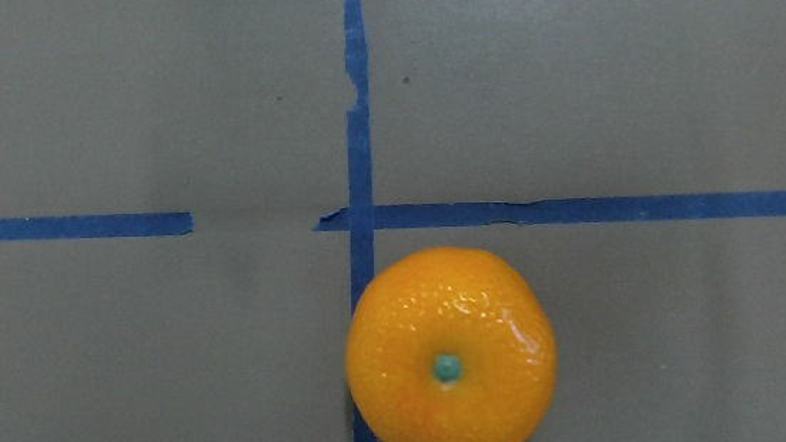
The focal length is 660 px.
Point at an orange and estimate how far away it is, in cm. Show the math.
Location: (452, 341)
Opposite edges: (347, 357), (555, 357)
Apparent size = 555 − 347 = 208 px
Real size ≈ 6.9 cm
Distance from the camera = focal length × real size / apparent size = 660 × 6.9 / 208 = 21.9 cm
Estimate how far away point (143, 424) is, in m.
0.28
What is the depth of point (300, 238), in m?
0.28
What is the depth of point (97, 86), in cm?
29.2
